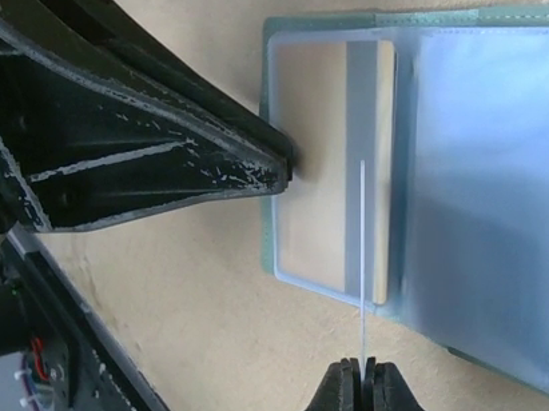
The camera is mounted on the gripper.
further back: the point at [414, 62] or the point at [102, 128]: point at [102, 128]
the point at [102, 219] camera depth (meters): 0.207
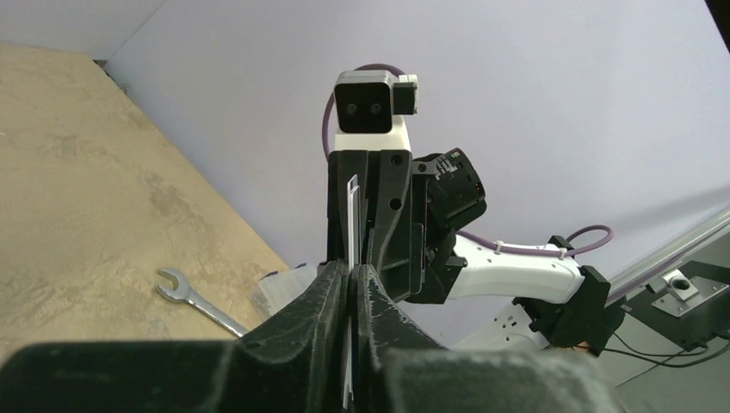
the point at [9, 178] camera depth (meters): 0.394
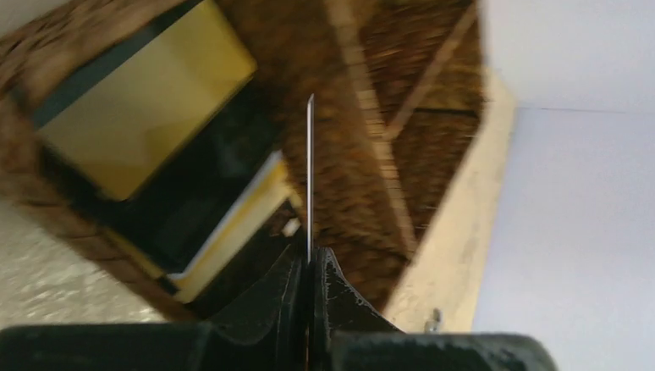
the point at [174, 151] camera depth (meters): 0.158
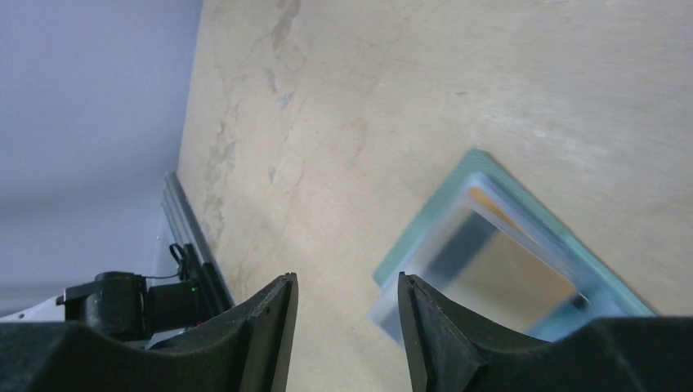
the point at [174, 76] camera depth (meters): 0.589
